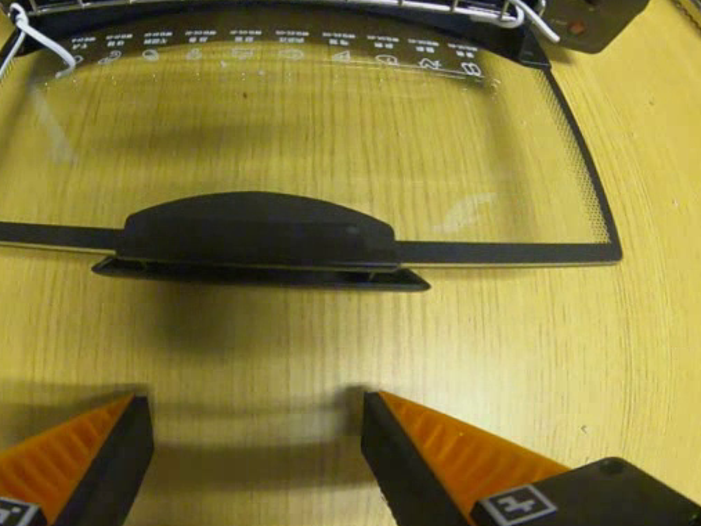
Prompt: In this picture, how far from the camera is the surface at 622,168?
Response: About 22.3 cm

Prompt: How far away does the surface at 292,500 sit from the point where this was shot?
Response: About 15.8 cm

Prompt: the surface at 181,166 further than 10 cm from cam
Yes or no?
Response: Yes

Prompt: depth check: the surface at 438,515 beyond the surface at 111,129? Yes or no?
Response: No

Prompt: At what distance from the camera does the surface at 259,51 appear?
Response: About 19.8 cm

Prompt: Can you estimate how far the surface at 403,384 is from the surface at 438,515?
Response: About 8.9 cm

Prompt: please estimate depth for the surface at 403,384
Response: About 17.7 cm

